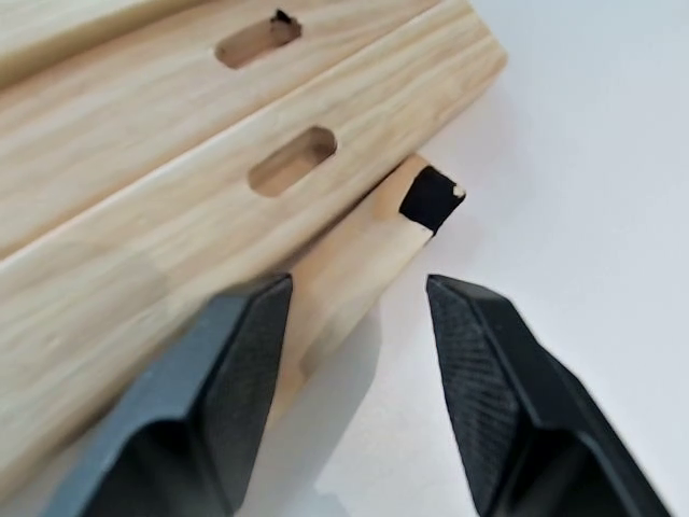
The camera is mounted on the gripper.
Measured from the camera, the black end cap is 4.5 in away.
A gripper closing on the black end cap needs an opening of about 0.6 in.
